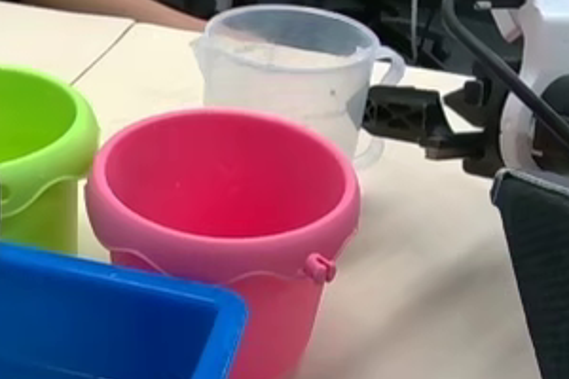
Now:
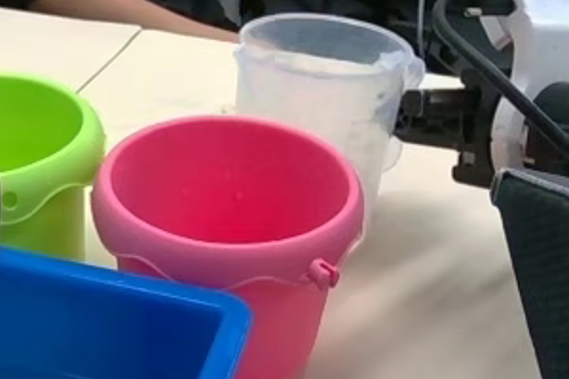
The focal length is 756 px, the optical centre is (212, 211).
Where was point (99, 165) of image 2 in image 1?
[93, 158]
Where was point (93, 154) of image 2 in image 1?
[87, 147]
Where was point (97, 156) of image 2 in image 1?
[91, 149]
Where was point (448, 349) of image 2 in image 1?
[444, 345]
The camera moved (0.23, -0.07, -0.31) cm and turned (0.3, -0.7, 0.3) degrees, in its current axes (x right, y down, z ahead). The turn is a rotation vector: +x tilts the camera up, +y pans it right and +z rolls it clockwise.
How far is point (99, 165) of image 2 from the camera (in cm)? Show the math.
In image 1: (93, 158)
Lens distortion: small
Corrected for the turn = (93, 158) rotated by (-0.3, 0.7, -0.3) degrees = (102, 163)
Shift in x = 102 − 99 = 3 px, too small to triangulate
Depth by eye ≈ 34.1 cm
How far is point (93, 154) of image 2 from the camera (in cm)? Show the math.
In image 1: (87, 147)
Lens distortion: small
Corrected for the turn = (87, 147) rotated by (-0.3, 0.7, -0.3) degrees = (96, 152)
Shift in x = 96 − 93 = 3 px, too small to triangulate
Depth by eye ≈ 35.0 cm
